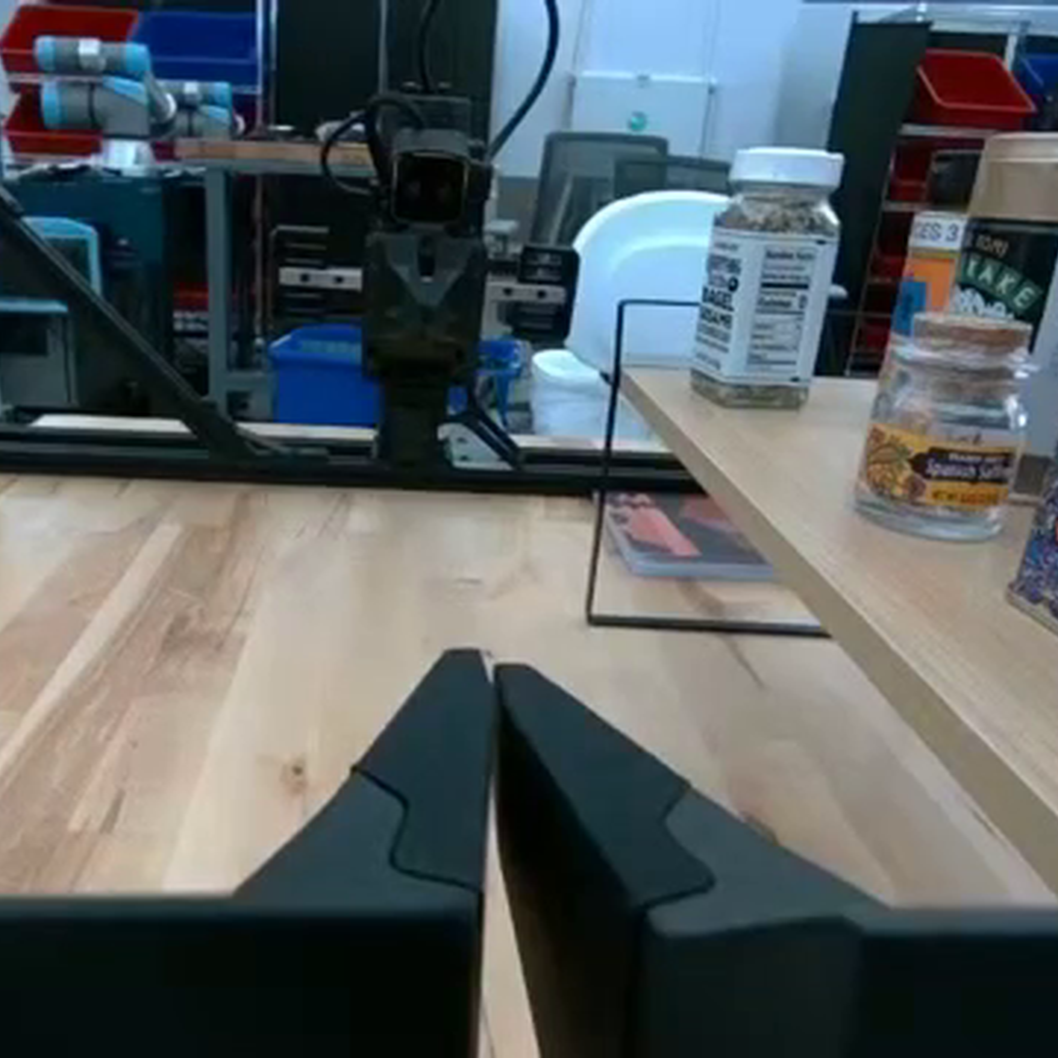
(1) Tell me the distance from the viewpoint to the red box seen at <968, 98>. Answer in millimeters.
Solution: 4299 millimeters
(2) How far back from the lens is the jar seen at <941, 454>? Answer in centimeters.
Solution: 26.6 centimeters
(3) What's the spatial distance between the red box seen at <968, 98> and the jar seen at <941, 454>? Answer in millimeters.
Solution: 5106 millimeters
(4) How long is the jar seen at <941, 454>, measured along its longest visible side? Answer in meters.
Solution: 0.061 meters
